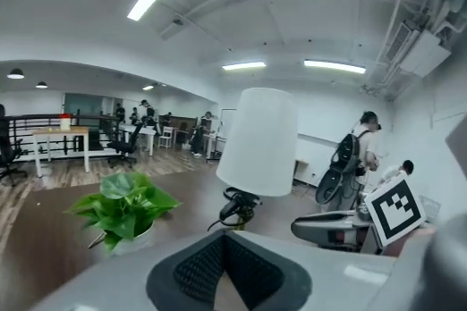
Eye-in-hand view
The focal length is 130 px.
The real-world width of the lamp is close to 12.8 cm.
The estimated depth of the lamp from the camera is 20.6 cm.
